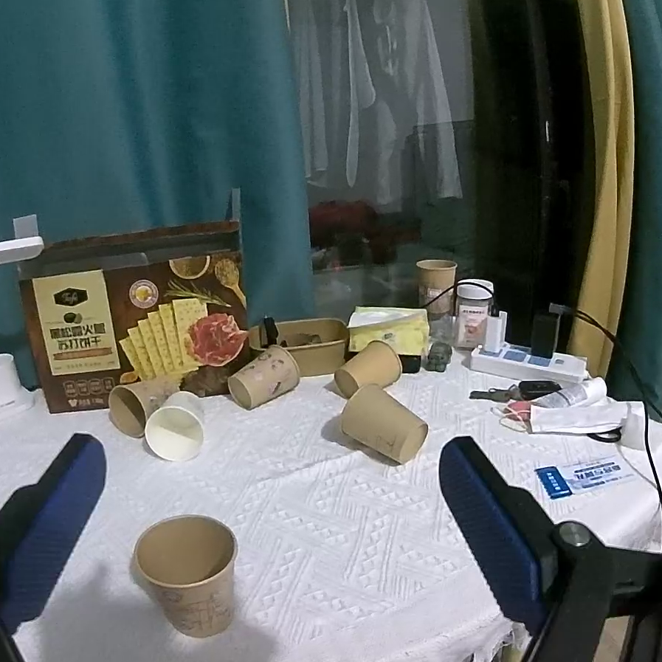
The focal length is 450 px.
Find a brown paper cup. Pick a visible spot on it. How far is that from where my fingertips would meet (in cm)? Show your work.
Where the fingertips would meet: at (272, 435), depth: about 12.9 cm
Brown paper cup: at (375, 418), depth: about 48.1 cm
Forward = object depth - fingertip depth = 48.1 - 12.9 = 35.2 cm
Right of the fingertips: about 11.6 cm
Down from the fingertips: about 8.2 cm
Total distance = sqrt(forward^2 + right^2 + down^2) = sqrt(35.2^2 + 11.6^2 + 8.2^2) = 38.0 cm
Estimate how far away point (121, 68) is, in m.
0.625
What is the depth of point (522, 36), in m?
0.940
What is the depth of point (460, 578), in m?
0.311
